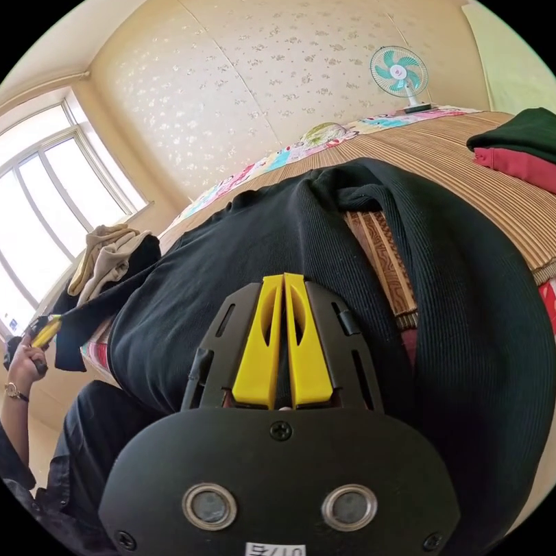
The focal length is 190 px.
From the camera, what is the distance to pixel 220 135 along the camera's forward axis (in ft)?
5.315

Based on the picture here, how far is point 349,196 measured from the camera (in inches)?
10.64

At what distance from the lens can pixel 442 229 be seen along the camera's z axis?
12.3 centimetres

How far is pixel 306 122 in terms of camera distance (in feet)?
4.739

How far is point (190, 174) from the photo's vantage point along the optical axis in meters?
1.944

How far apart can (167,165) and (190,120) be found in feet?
2.058

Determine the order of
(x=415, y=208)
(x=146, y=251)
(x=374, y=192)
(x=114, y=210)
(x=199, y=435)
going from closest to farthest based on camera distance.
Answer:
(x=199, y=435) < (x=415, y=208) < (x=374, y=192) < (x=146, y=251) < (x=114, y=210)

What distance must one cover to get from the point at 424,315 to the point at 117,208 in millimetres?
2620

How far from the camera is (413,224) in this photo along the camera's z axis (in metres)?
0.133

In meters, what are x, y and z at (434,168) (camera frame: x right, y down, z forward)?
(0.315, -0.223, 0.272)

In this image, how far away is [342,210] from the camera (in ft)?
0.927

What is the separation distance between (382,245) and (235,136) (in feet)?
6.780

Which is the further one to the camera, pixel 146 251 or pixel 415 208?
pixel 146 251

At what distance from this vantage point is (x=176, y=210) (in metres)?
2.150

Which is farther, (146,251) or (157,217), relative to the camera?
(157,217)

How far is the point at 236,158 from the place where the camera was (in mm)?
1782

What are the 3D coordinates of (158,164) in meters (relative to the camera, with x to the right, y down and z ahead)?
(-1.456, -1.384, 1.857)

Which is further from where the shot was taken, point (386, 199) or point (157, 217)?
point (157, 217)

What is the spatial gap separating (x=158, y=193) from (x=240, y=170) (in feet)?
3.529

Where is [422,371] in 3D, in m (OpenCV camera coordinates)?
(0.082, 0.053, 0.083)

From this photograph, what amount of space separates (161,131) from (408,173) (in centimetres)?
252.8

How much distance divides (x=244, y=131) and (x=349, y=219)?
1.944 metres

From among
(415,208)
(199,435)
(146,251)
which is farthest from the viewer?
(146,251)
